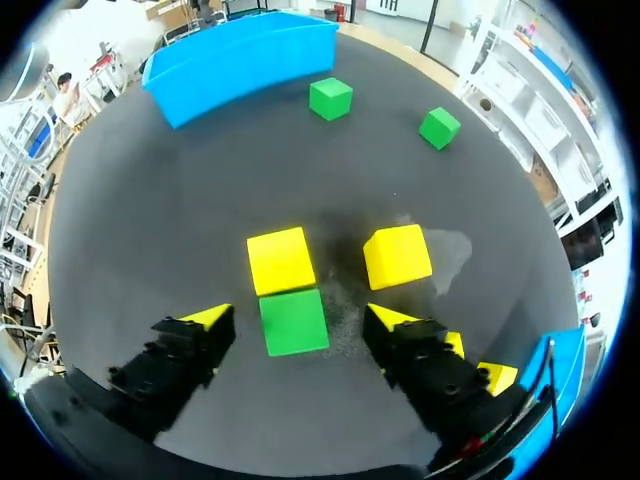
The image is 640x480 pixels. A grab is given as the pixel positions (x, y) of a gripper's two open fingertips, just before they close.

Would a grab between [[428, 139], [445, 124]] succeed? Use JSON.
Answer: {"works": true}

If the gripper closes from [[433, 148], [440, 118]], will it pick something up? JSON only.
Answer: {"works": true}

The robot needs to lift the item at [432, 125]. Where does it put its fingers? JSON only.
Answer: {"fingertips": [[408, 123], [464, 147]]}

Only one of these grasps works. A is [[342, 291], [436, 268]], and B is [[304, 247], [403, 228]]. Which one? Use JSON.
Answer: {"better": "A", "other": "blocked"}

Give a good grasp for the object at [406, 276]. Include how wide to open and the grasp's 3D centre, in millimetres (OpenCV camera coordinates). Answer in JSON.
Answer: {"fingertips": [[378, 316], [398, 215]], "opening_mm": 67, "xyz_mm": [51, 18, 122]}

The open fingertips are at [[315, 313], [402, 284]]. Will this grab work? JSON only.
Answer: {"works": false, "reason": "finger_hits_object"}

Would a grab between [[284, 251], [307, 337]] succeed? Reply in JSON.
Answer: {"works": false, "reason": "too_narrow"}

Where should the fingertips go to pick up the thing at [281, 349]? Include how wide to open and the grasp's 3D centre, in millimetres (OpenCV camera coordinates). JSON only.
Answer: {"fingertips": [[246, 302], [334, 285]], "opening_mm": 52, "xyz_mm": [-10, 35, 116]}

